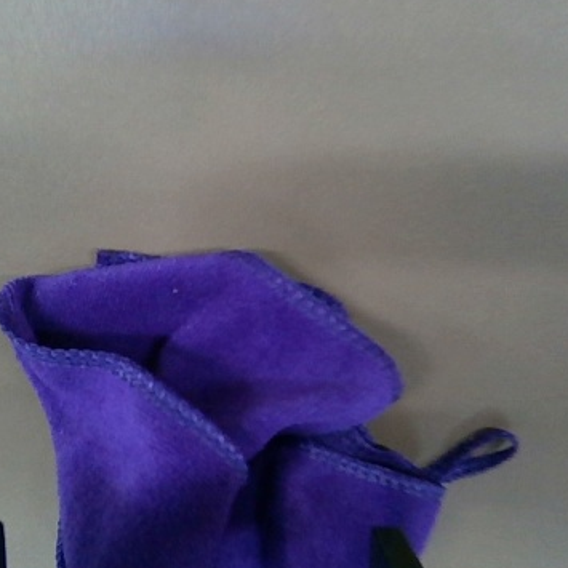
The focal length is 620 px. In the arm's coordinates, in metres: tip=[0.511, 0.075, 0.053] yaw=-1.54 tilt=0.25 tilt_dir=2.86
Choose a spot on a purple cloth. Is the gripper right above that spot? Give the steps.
Purple cloth: pixel (207, 386)
Spot straight below the gripper: (193, 538)
Error right in the image ≈ 0.000 m
Error up in the image ≈ 0.027 m
Image right, in the arm's axes = (cos(yaw), sin(yaw)) = (cos(-1.54), sin(-1.54)) = (0.031, -1.000)
Image up, in the arm's axes = (-sin(yaw), cos(yaw)) = (1.000, 0.031)
Move = error right * image right + error up * image up = 0.000 * (0.031, -1.000) + 0.027 * (1.000, 0.031) = (0.027, 0.001) m
New position = tip + move = (0.511, 0.075) + (0.027, 0.001) = (0.538, 0.076) m
Distance to move = sqrt(0.027^2 + 0.001^2) = 0.027 m
Lined up (within 0.02 m)? 0.027 >= 0.02, so no
